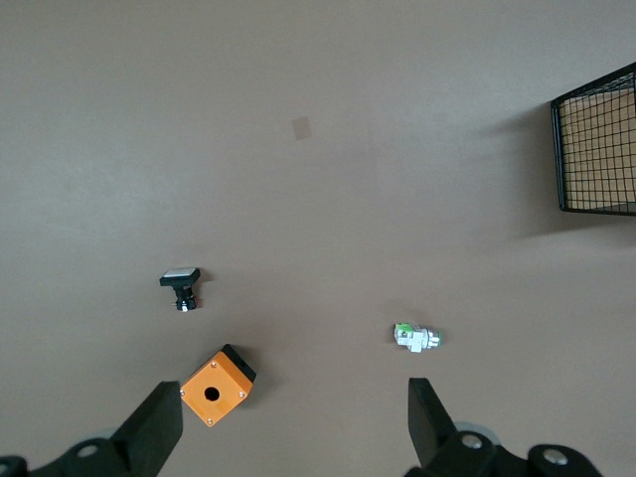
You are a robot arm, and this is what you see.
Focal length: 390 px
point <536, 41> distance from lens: 52 cm
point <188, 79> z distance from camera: 55 cm
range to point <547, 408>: 59 cm
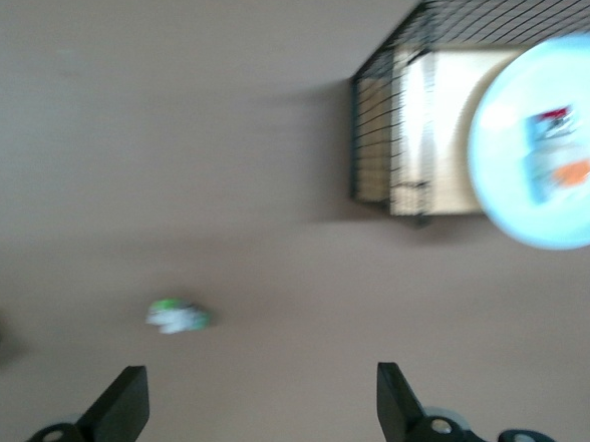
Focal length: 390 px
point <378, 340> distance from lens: 56 cm
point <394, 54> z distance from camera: 34 cm
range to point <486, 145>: 35 cm
